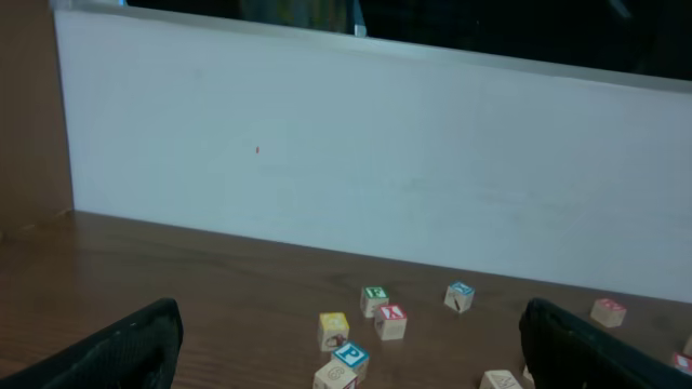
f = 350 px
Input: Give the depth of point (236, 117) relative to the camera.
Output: Looks like 60.6 cm.
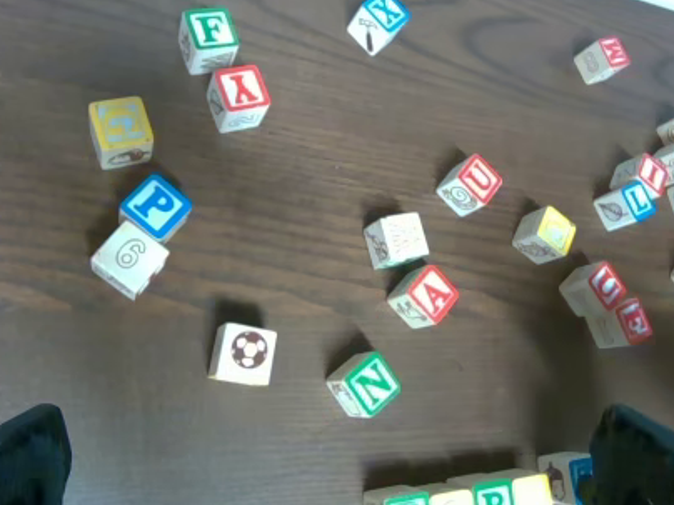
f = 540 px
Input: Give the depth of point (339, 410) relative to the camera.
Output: Looks like 34.7 cm.
